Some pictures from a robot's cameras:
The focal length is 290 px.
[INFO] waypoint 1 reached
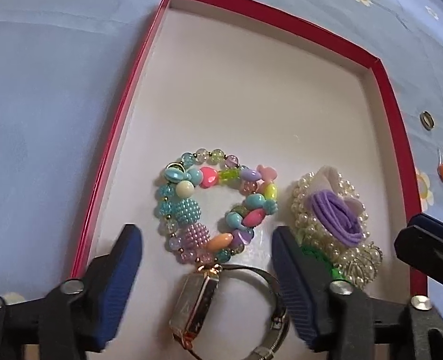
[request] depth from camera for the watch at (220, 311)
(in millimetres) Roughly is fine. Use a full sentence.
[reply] The watch at (220, 311) has a depth from the camera of 141 mm.
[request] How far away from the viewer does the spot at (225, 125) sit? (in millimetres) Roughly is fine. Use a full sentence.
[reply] Along the camera's viewing axis, the spot at (225, 125) is 185 mm out.
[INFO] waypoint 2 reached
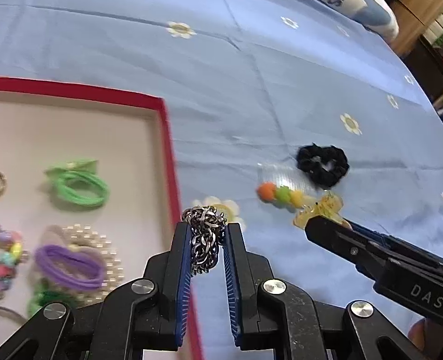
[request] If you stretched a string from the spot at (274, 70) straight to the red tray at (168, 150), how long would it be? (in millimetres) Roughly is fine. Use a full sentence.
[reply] The real-world distance between the spot at (274, 70) and the red tray at (168, 150) is approximately 286 mm.
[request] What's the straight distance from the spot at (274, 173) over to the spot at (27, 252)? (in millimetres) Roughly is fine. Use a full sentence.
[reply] The direct distance between the spot at (274, 173) and the spot at (27, 252) works out to 264 mm.
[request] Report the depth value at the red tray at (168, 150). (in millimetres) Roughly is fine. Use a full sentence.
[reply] The distance between the camera and the red tray at (168, 150) comes out to 254 mm.
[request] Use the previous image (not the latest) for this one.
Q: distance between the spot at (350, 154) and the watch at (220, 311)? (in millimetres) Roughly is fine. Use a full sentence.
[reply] As the crow flies, the spot at (350, 154) to the watch at (220, 311) is 153 mm.
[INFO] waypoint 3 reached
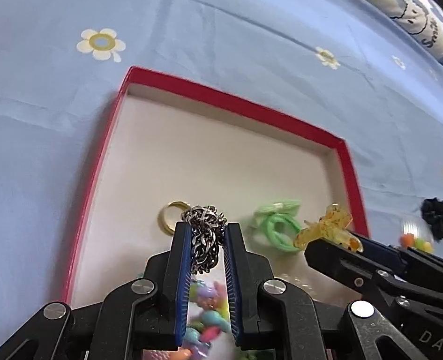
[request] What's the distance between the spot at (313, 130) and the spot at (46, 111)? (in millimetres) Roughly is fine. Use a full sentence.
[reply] Measured in 3D, the distance from the spot at (313, 130) to the spot at (46, 111) is 231 mm.
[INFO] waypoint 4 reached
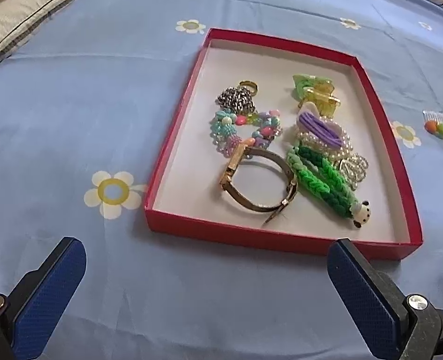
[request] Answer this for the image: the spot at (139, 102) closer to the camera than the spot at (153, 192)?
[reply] No
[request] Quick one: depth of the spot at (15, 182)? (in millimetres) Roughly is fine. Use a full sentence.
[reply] The spot at (15, 182) sits 211 mm from the camera.
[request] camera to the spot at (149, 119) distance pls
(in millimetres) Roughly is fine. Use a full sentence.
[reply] In this image, the depth of the spot at (149, 119) is roughly 273 mm.
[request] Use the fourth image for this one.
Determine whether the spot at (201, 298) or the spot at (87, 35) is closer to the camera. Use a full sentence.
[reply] From the camera's viewpoint, the closer of the spot at (201, 298) and the spot at (87, 35) is the spot at (201, 298).
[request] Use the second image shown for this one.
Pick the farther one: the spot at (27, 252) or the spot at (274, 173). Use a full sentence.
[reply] Of the spot at (27, 252) and the spot at (274, 173), the camera is farther from the spot at (274, 173).
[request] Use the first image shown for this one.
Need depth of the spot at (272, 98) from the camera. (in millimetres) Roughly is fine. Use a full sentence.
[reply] The camera depth at the spot at (272, 98) is 207 mm.
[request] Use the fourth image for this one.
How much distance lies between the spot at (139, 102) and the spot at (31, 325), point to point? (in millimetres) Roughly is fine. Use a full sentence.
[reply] Measured point to point, the spot at (139, 102) and the spot at (31, 325) are 260 mm apart.
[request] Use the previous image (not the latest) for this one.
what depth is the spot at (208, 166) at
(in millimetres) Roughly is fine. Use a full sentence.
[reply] The distance between the lens and the spot at (208, 166) is 219 mm.
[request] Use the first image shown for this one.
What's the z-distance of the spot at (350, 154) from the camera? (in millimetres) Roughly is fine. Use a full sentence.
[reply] From where the picture was taken, the spot at (350, 154) is about 213 mm away.
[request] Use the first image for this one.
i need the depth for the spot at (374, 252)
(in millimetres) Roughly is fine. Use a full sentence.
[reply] The distance from the camera to the spot at (374, 252) is 176 mm.
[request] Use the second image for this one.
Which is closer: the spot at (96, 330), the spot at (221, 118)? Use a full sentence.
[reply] Measured from the camera, the closer of the spot at (96, 330) and the spot at (221, 118) is the spot at (96, 330).
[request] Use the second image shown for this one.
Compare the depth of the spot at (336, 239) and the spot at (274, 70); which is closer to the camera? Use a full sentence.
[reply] Comparing the spot at (336, 239) with the spot at (274, 70), the nearer to the camera is the spot at (336, 239).
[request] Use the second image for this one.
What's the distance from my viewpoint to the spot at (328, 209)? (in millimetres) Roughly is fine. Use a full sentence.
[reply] The image puts the spot at (328, 209) at a depth of 209 mm.
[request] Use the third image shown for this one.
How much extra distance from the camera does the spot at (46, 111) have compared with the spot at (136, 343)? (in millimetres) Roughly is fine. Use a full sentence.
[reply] From the camera, the spot at (46, 111) is more distant than the spot at (136, 343) by 113 mm.
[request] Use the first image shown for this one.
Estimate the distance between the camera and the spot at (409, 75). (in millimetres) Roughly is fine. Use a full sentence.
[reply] The camera depth at the spot at (409, 75) is 299 mm.
